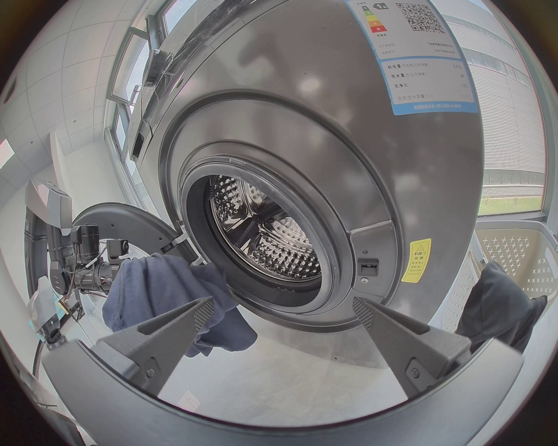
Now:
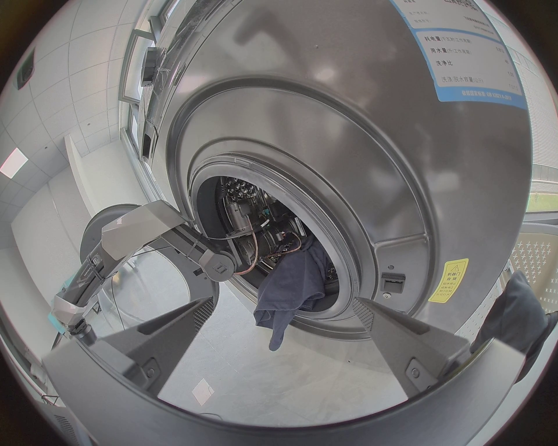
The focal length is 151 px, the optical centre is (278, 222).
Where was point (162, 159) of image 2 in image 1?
[155, 158]
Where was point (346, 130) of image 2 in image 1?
[325, 139]
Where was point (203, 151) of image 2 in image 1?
[197, 152]
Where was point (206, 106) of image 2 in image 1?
[205, 112]
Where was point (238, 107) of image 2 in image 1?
[235, 115]
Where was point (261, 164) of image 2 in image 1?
[253, 165]
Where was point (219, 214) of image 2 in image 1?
[206, 215]
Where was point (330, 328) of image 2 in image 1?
[315, 323]
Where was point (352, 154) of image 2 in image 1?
[329, 157]
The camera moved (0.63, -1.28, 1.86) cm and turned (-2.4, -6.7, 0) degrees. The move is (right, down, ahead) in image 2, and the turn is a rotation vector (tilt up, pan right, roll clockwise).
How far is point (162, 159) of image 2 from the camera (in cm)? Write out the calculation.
Match in image 1: (155, 158)
Lens distortion: too large to triangulate
Depth by eye ~ 22.8 cm
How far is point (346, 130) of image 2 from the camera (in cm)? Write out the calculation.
Match in image 1: (325, 139)
Lens distortion: too large to triangulate
Depth by eye ~ 7.4 cm
